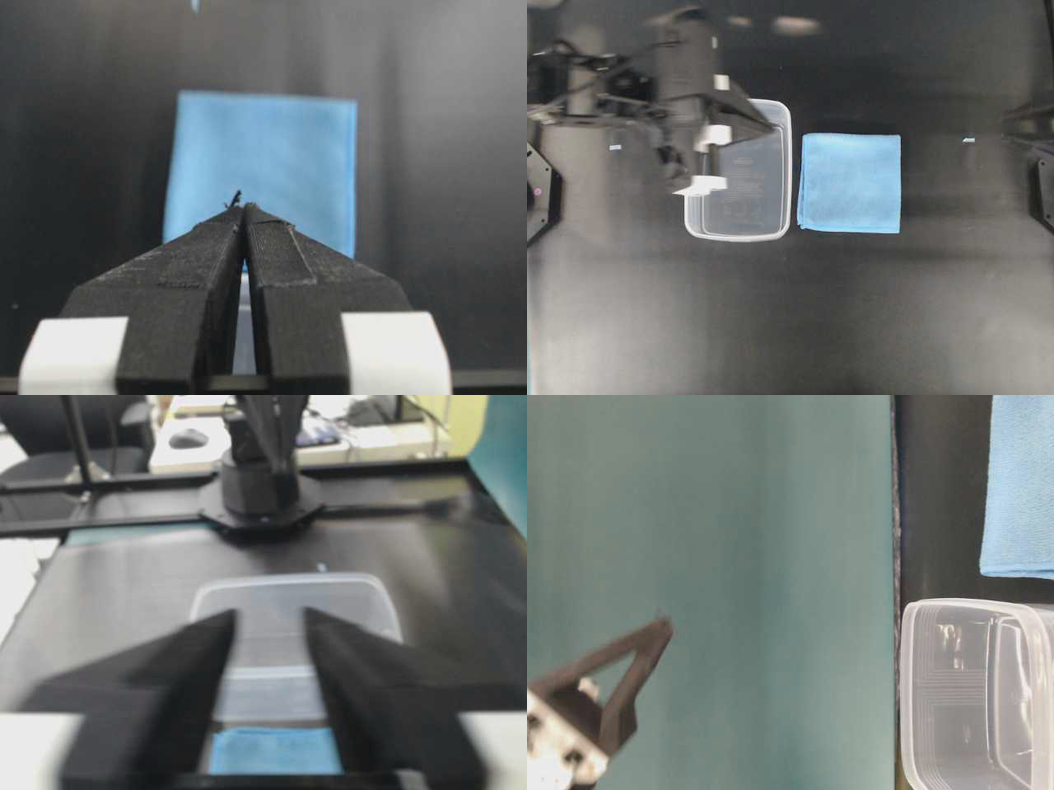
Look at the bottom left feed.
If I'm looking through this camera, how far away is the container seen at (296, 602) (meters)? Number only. 0.575
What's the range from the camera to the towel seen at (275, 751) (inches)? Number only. 18.5
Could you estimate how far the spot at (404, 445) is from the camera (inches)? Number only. 45.1
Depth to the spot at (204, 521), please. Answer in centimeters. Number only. 79.2
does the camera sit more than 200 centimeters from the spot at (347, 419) no
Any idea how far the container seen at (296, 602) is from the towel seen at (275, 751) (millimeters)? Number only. 171
